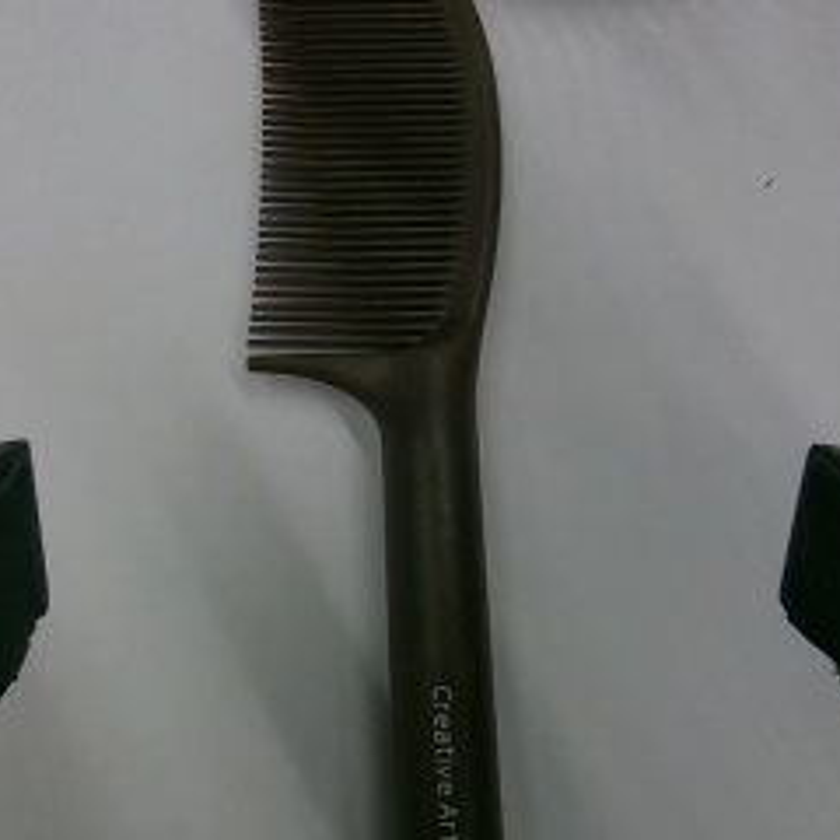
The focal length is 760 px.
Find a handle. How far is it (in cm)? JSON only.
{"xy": [432, 463], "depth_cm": 13.9}
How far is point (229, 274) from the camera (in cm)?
15.9
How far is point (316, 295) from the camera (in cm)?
15.2
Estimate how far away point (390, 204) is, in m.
0.155
